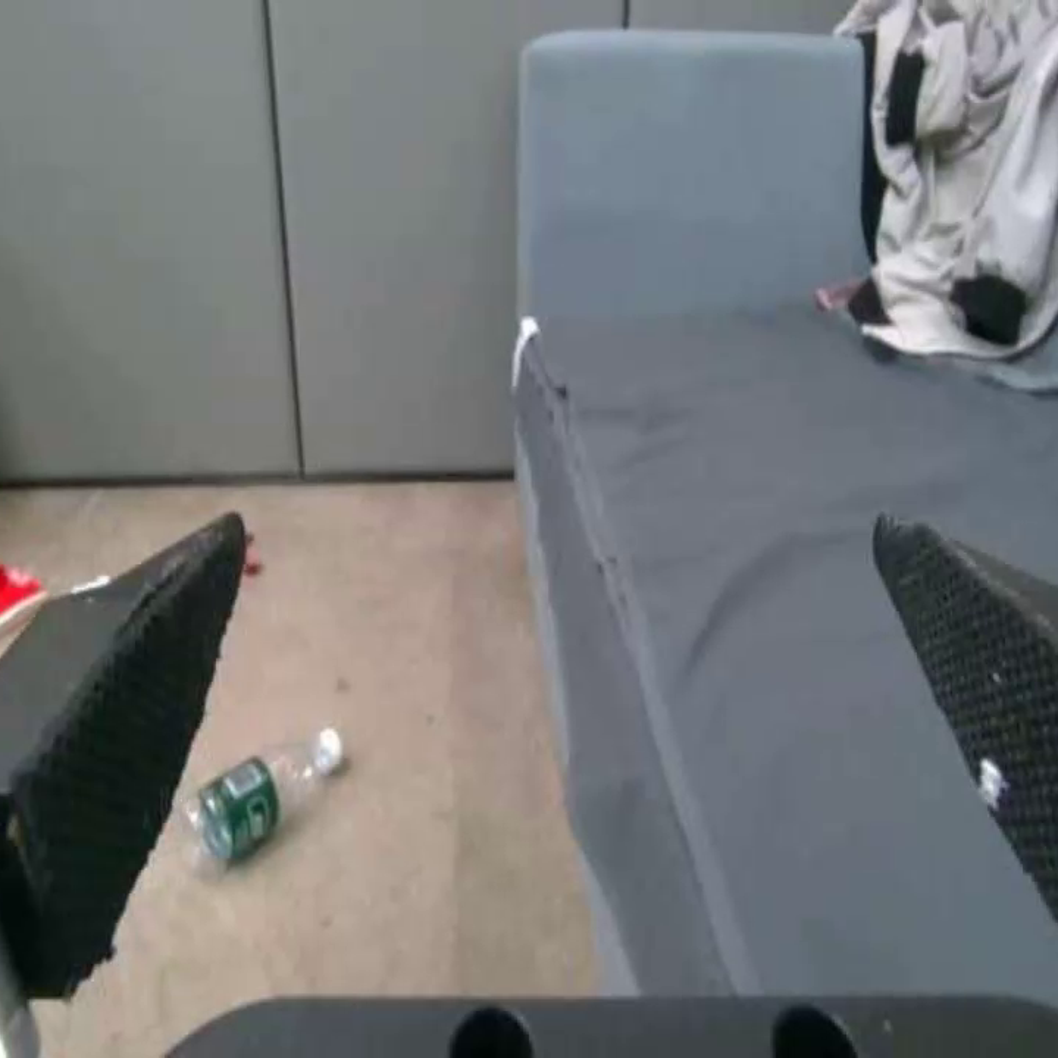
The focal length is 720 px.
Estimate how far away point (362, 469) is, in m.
1.381
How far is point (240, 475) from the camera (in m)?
1.374
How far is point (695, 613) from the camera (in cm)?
41.4
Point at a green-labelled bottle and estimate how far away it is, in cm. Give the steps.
Pixel: (252, 801)
Endpoints: (197, 838), (344, 746)
Size in pixels = sqrt((344 - 197)**2 + (838 - 746)**2) = 173 px
Actual size ~ 16.8 cm
Depth = focal length * actual size / size in pixels = 720 * 16.8 / 173 = 69.9 cm
